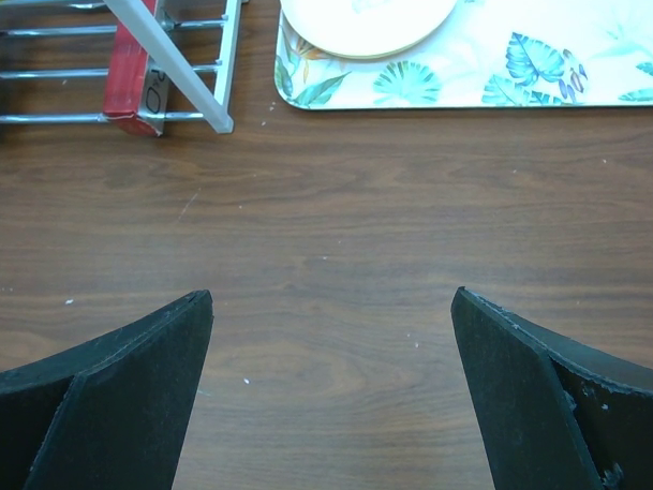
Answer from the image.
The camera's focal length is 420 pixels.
Tell me the distance from the viewpoint to pixel (295, 58).
(A) 69.0 cm
(B) 47.4 cm
=> B
Can you tell how far pixel (291, 372) is from the camera?
(A) 65.1 cm
(B) 106.6 cm
(C) 39.7 cm
=> C
Guess how far pixel (539, 368) is from the lens.
(A) 5.1 cm
(B) 3.0 cm
(C) 8.6 cm
=> C
From where this photo was taken, how far away is pixel (138, 158)?
(A) 47.8 cm
(B) 75.7 cm
(C) 30.1 cm
=> A
camera to pixel (127, 477) distance pls
(A) 9.0 cm
(B) 5.5 cm
=> A
